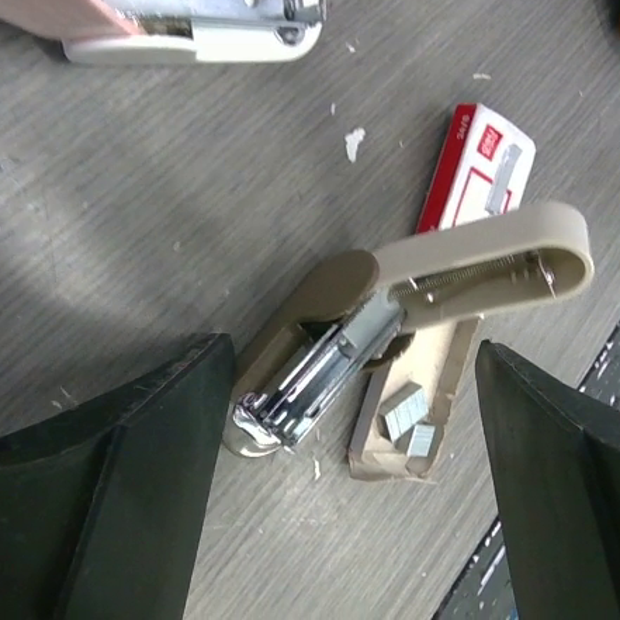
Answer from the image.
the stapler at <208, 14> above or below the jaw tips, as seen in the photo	above
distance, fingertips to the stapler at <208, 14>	87 millimetres
